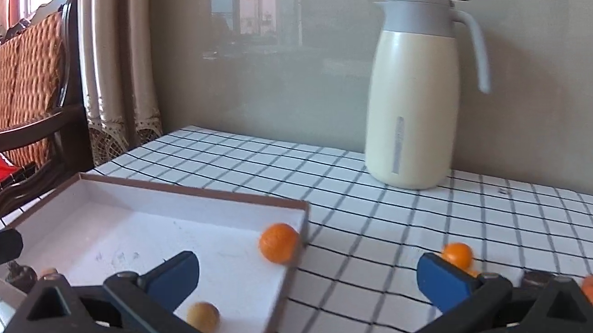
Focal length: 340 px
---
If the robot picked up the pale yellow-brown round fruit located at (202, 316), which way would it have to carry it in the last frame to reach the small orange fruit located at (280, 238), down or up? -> Up.
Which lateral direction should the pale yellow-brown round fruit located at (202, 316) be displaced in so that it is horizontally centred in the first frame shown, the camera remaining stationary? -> Right.
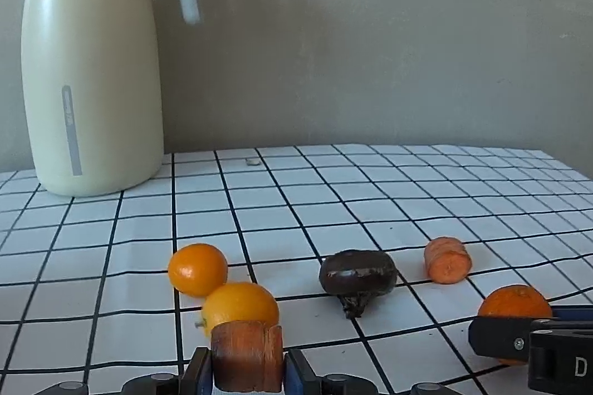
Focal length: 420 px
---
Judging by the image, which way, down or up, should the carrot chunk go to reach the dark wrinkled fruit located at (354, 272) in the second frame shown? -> Up.
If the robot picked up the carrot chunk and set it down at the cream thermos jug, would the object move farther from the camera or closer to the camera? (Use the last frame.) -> Farther.
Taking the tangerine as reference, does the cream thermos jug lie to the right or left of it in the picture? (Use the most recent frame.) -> Left.
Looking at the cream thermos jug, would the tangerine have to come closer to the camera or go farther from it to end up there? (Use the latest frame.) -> Farther.
